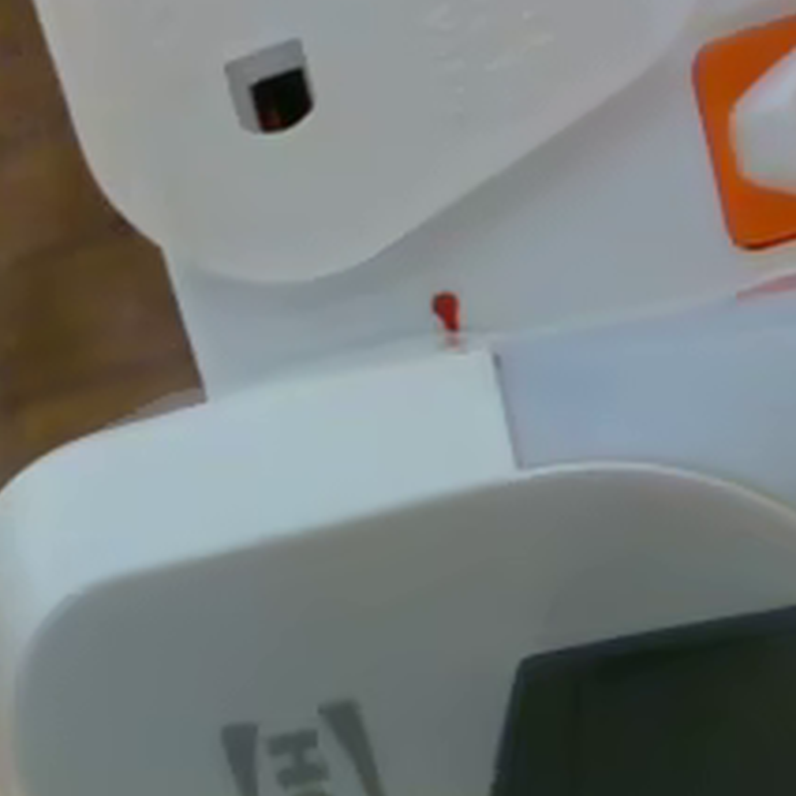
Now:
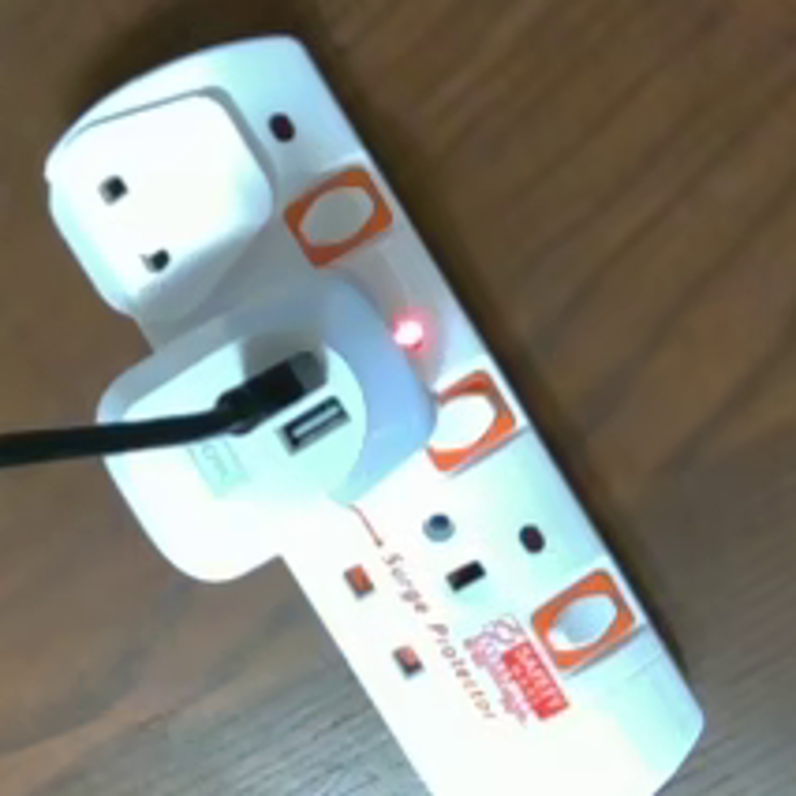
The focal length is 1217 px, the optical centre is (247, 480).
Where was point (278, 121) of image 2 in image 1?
out of view
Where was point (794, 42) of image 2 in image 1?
out of view
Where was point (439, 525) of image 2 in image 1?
out of view
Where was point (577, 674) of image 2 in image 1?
out of view
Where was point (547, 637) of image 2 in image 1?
out of view
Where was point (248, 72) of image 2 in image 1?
out of view
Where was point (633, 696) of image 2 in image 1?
out of view
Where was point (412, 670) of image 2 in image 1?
out of view
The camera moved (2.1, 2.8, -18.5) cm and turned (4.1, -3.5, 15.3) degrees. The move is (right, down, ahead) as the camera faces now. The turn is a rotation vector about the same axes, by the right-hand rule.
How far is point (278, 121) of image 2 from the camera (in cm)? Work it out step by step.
Same point in image 1: out of view, so can't triangulate
Depth ≈ 27.1 cm
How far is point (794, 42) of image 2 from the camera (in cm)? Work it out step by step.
Same point in image 1: out of view, so can't triangulate
Depth ≈ 27.2 cm
